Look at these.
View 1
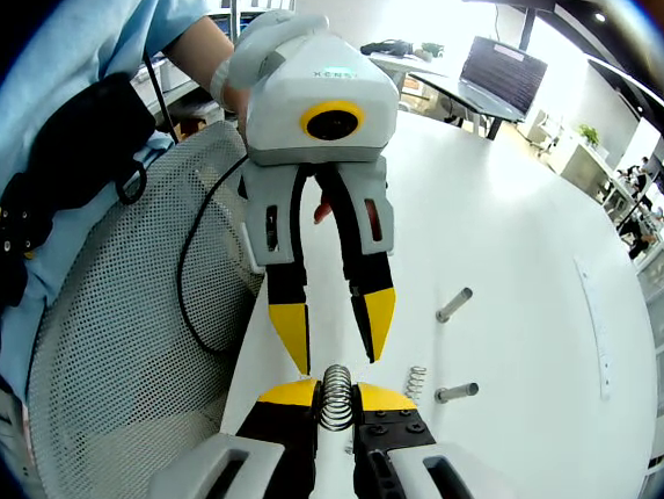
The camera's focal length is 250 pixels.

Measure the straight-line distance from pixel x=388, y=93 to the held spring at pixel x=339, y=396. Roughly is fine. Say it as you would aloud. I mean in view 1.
fourteen centimetres
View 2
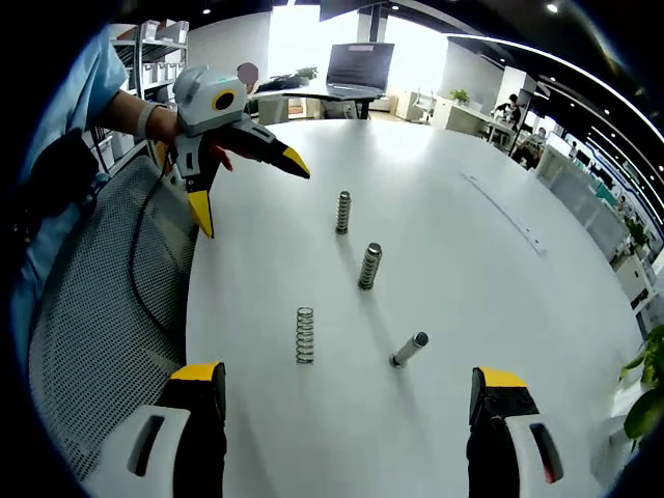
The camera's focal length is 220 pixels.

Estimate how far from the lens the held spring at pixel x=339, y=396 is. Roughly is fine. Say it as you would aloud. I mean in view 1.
ten centimetres
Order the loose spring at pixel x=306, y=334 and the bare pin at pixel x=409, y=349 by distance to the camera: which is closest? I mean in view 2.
the bare pin
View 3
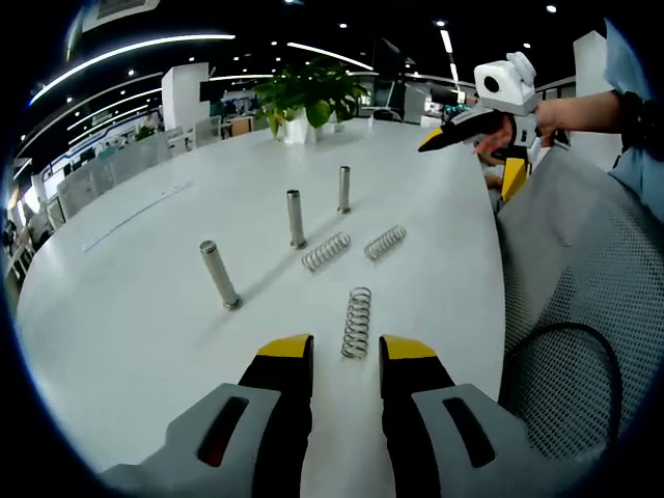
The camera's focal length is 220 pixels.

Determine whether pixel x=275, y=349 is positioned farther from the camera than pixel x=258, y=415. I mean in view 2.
yes
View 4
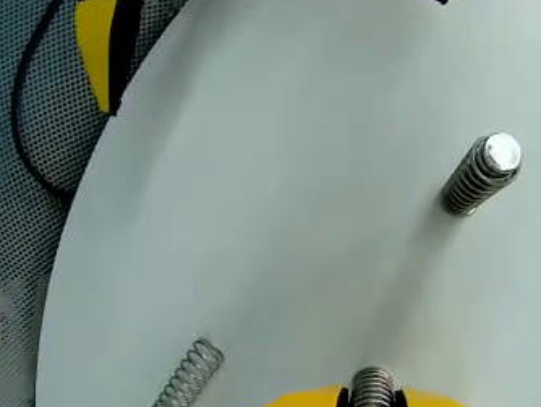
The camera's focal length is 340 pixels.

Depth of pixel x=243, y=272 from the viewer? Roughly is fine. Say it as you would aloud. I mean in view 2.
twenty-four centimetres
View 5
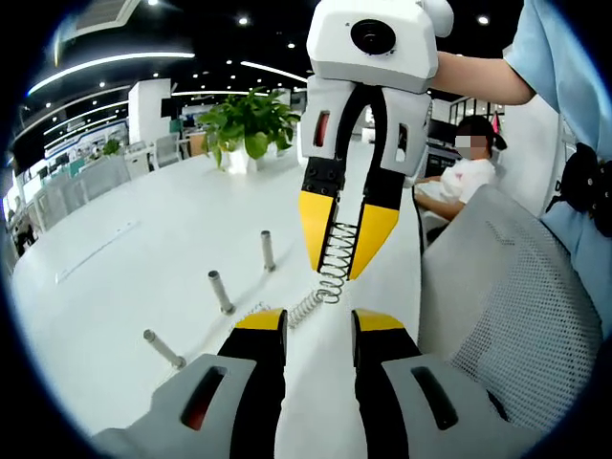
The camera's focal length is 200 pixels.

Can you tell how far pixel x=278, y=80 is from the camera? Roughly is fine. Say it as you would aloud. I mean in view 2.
one hundred ninety-four centimetres
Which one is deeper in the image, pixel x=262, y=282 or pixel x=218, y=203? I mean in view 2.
pixel x=218, y=203
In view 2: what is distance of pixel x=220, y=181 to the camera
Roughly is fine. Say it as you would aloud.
thirty-seven centimetres
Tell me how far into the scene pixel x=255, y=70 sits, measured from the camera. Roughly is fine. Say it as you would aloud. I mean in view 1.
nine centimetres
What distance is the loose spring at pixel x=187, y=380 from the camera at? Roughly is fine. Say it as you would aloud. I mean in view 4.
fourteen centimetres
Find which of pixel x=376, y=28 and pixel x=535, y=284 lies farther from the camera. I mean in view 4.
pixel x=376, y=28
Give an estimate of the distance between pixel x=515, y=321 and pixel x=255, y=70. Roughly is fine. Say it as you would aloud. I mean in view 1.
thirty-seven centimetres
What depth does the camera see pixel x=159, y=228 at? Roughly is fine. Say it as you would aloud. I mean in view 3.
twenty-five centimetres
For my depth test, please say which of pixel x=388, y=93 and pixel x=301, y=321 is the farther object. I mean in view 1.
pixel x=301, y=321
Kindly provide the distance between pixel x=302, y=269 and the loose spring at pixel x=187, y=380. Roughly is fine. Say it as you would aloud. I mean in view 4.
seven centimetres
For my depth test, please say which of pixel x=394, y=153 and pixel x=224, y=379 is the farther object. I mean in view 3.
pixel x=394, y=153
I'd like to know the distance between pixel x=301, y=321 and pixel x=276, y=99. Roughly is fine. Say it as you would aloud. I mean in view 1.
eleven centimetres
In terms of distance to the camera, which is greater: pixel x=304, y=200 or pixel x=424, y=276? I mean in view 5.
pixel x=424, y=276
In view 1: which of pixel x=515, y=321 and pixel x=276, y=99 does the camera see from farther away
pixel x=515, y=321
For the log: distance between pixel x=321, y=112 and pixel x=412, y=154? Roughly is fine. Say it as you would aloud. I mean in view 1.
forty-two centimetres
